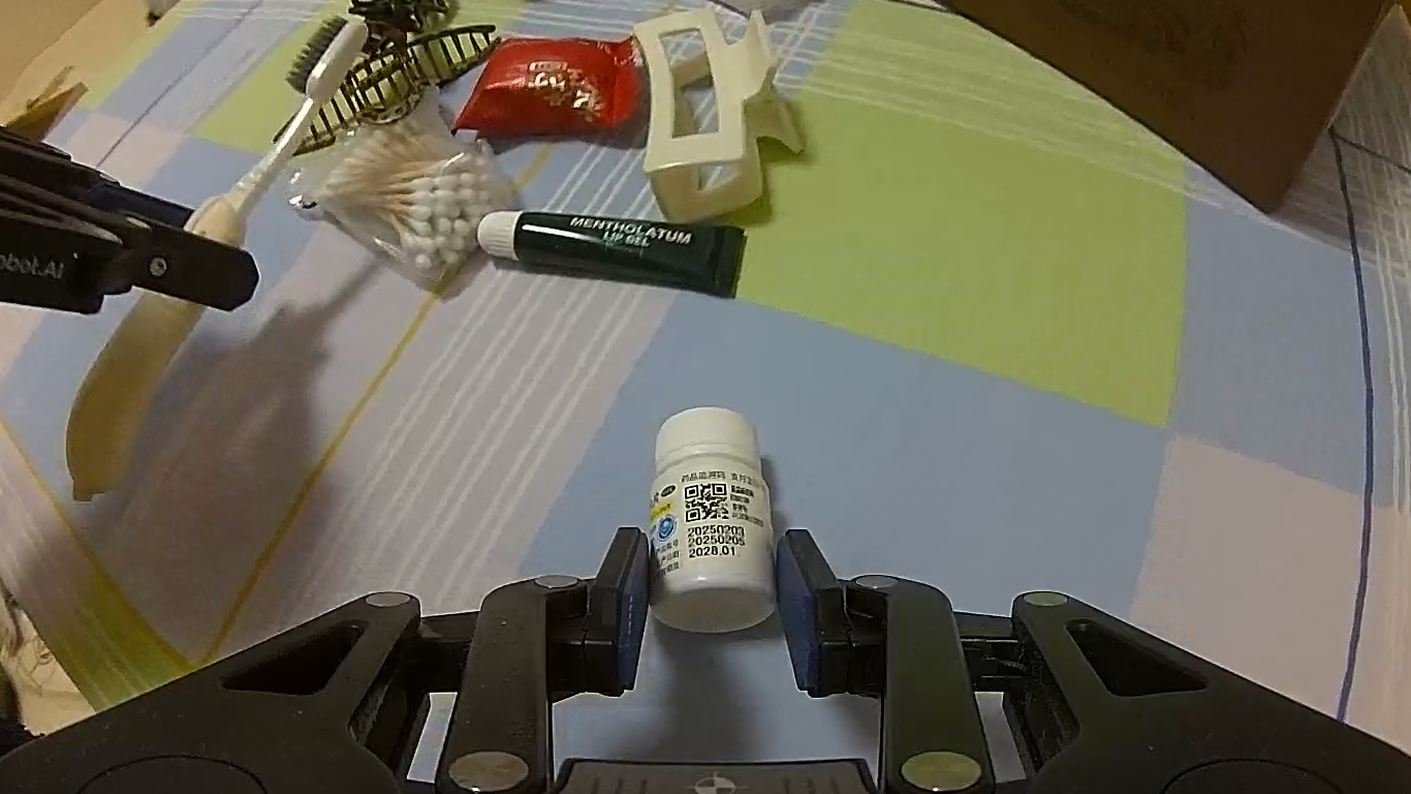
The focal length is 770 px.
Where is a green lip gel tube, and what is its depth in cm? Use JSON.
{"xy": [612, 248], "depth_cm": 22.8}
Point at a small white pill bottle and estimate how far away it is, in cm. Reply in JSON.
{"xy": [713, 528], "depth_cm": 14.1}
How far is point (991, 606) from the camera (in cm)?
17.0
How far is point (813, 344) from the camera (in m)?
0.21
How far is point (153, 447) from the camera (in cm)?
22.2
